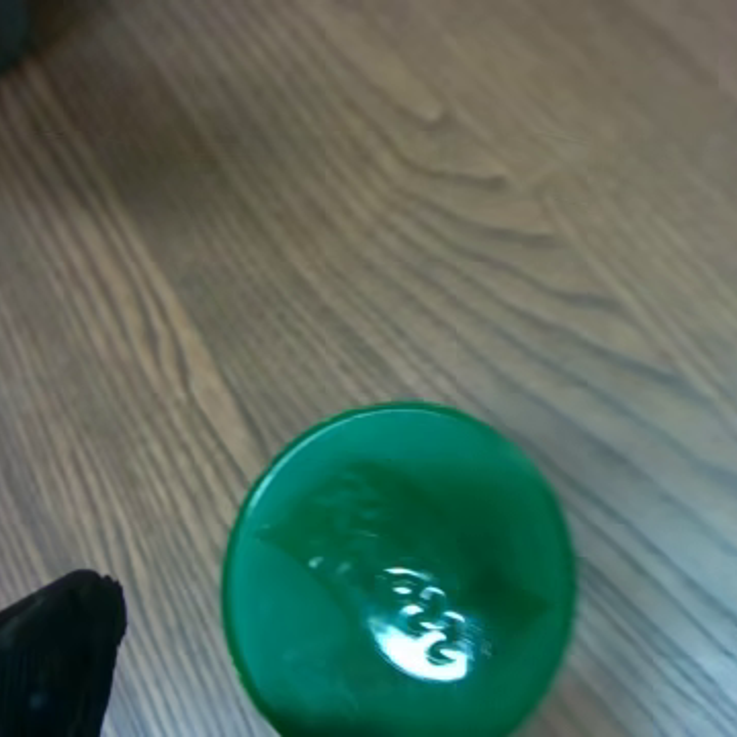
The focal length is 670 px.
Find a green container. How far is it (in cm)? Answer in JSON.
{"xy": [400, 592], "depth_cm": 11.8}
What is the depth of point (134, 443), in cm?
22.2
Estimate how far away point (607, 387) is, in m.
0.214
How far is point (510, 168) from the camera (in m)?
0.244
